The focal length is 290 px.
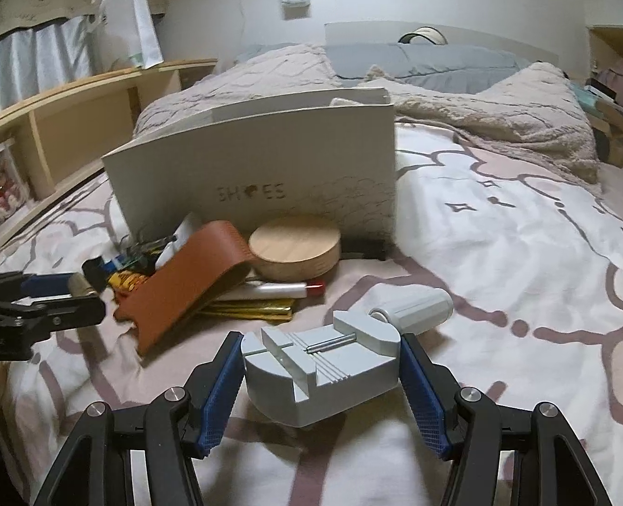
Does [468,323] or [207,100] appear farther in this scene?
[207,100]

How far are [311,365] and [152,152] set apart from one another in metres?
0.240

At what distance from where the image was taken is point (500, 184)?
1.013 feet

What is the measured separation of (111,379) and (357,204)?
21.7 centimetres

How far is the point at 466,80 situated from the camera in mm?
721

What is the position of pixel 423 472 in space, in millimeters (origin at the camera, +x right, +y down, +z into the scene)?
(43, 85, 81)

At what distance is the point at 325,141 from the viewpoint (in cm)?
19.7

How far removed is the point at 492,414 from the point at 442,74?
1010 millimetres

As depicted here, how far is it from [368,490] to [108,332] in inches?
7.91

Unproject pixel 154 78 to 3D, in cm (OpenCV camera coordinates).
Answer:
(-68.0, -75.4, 93.5)

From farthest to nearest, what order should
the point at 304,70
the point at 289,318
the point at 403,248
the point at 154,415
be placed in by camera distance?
the point at 304,70 → the point at 403,248 → the point at 289,318 → the point at 154,415

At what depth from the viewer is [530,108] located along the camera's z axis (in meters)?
0.381

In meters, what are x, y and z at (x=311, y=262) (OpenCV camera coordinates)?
(0.000, 0.006, 0.186)

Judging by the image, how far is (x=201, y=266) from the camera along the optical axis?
17.7 cm

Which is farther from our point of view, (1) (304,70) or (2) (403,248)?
(1) (304,70)

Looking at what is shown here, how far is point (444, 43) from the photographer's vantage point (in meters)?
0.821

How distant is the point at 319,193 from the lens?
0.222 meters

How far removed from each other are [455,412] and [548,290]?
15.2 centimetres

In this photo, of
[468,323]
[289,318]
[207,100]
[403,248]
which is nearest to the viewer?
[468,323]

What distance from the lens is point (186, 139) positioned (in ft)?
0.703

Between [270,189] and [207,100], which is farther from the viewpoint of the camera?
[207,100]

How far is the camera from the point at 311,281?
190 mm
